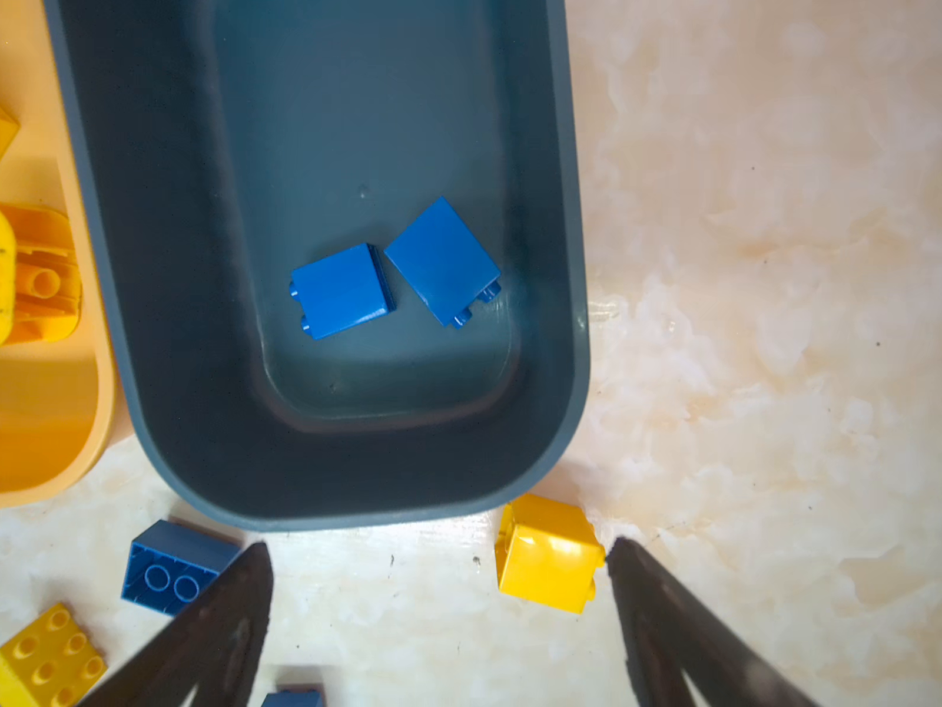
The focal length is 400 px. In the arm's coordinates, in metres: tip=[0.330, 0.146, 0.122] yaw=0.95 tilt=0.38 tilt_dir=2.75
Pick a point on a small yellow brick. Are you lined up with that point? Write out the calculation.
Small yellow brick: at (547, 548)
Spot straight below the gripper: (451, 444)
Gap right in the picture ≈ 0.043 m
Gap up in the picture ≈ -0.044 m
Picture right, in the arm's axes = (cos(yaw), sin(yaw)) = (cos(0.95), sin(0.95)) = (0.582, 0.813)
Picture up, in the arm's axes = (-sin(yaw), cos(yaw)) = (-0.813, 0.582)
Move = gap right * picture right + gap up * picture up = 0.043 * (0.582, 0.813) + (-0.044) * (-0.813, 0.582) = (0.061, 0.009) m
New position = tip + move = (0.330, 0.146) + (0.061, 0.009) = (0.391, 0.155) m
Distance to move = sqrt(0.061^2 + 0.009^2) = 0.062 m
Lined up (within 0.02 m)? 0.062 >= 0.02, so no
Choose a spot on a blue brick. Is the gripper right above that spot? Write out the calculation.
Blue brick: at (441, 258)
Spot straight below the gripper: (451, 444)
Gap right in the picture ≈ -0.004 m
Gap up in the picture ≈ 0.074 m
Picture right, in the arm's axes = (cos(yaw), sin(yaw)) = (cos(0.95), sin(0.95)) = (0.582, 0.813)
Picture up, in the arm's axes = (-sin(yaw), cos(yaw)) = (-0.813, 0.582)
Move = gap right * picture right + gap up * picture up = -0.004 * (0.582, 0.813) + 0.074 * (-0.813, 0.582) = (-0.062, 0.040) m
New position = tip + move = (0.330, 0.146) + (-0.062, 0.040) = (0.268, 0.186) m
Distance to move = sqrt((-0.062)^2 + 0.040^2) = 0.074 m
Lined up (within 0.02 m)? 0.074 >= 0.02, so no
